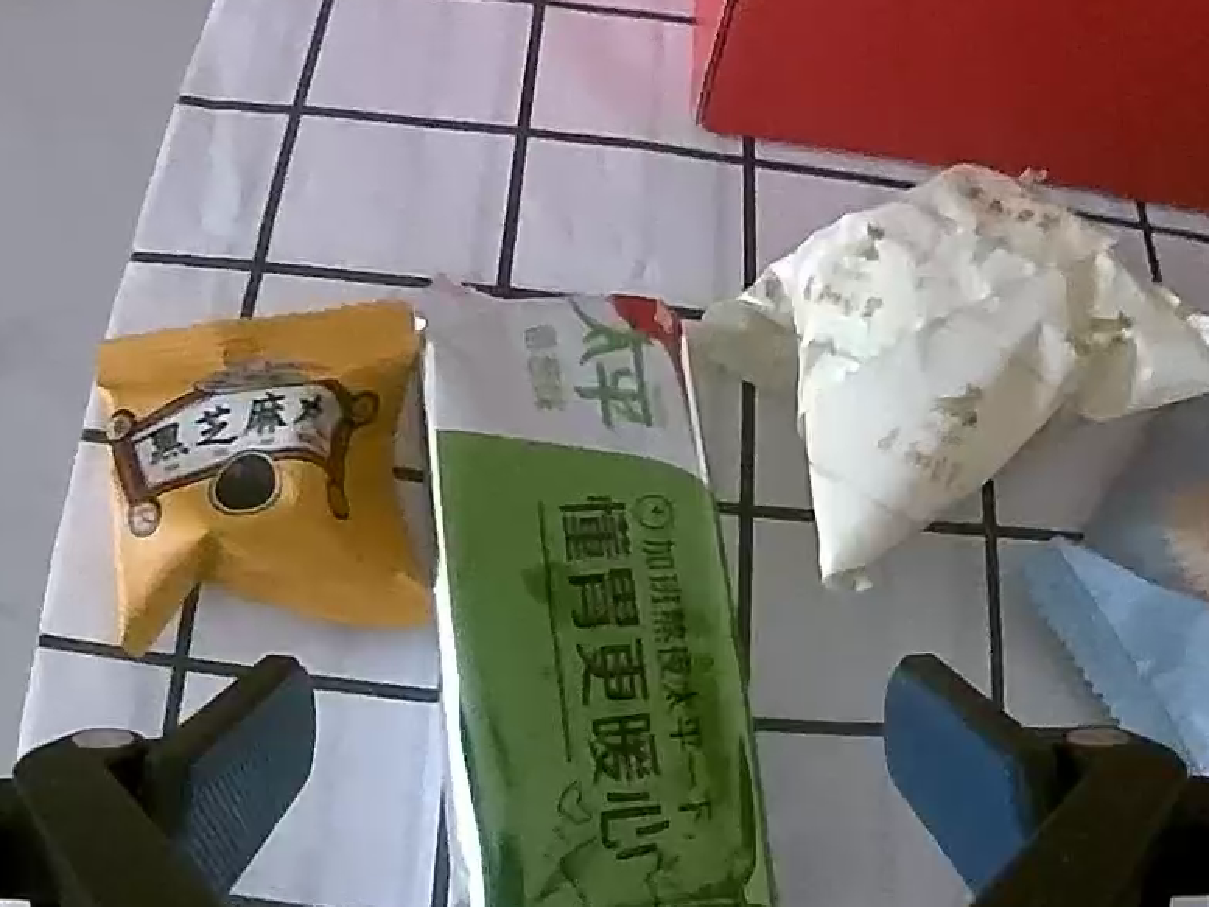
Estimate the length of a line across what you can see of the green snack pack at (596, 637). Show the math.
Actual size ≈ 4.5 cm
Endpoints: (443, 657), (730, 620)
Size in the image = sqrt((730 - 443)^2 + (657 - 620)^2) = 289 px
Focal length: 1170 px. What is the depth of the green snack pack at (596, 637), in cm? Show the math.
Distance = focal length * actual size / size in the image = 1170 * 4.5 / 289 = 18.2 cm
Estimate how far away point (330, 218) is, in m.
0.225
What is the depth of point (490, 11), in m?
0.252
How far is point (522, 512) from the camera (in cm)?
18.1
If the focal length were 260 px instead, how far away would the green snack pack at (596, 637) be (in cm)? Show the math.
Distance = focal length * actual size / size in the image = 260 * 4.5 / 289 = 4.0 cm
